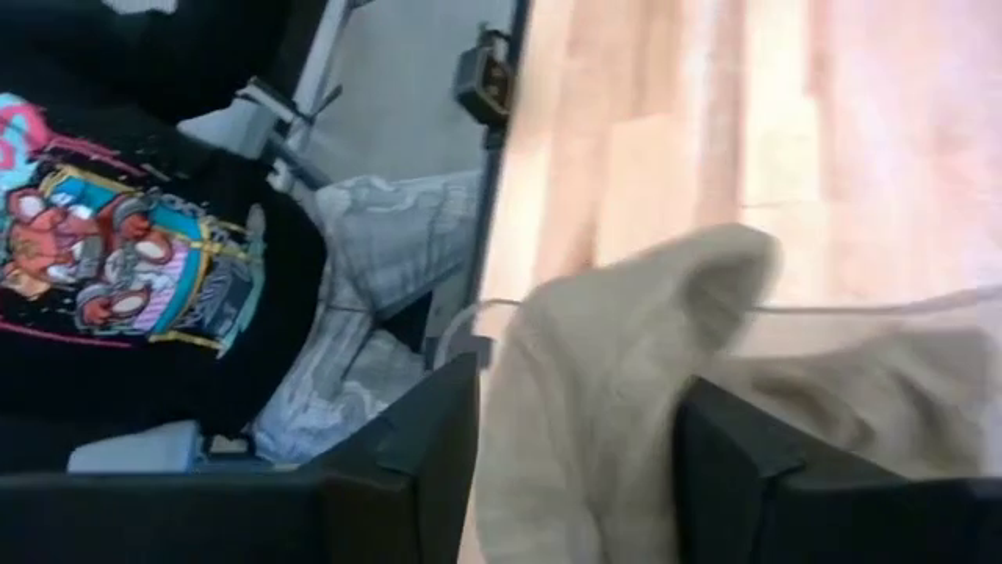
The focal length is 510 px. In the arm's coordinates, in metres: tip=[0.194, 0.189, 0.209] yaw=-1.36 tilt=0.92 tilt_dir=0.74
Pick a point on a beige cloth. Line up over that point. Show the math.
Beige cloth: at (874, 376)
Spot straight below the gripper: (739, 445)
Error right in the image ≈ 0.066 m
Error up in the image ≈ 0.026 m
Image right, in the arm's axes = (cos(yaw), sin(yaw)) = (cos(-1.36), sin(-1.36)) = (0.209, -0.978)
Image up, in the arm's axes = (-sin(yaw), cos(yaw)) = (0.978, 0.209)
Move = error right × image right + error up × image up = 0.066 × (0.209, -0.978) + 0.026 × (0.978, 0.209) = (0.039, -0.059) m
Goal = tip + move = (0.194, 0.189) + (0.039, -0.059) = (0.233, 0.130) m
Distance to move = √(0.039² + (-0.059)²) = 0.071 m
Lined up already (within 0.02 m)? 0.071 ≥ 0.02, so no
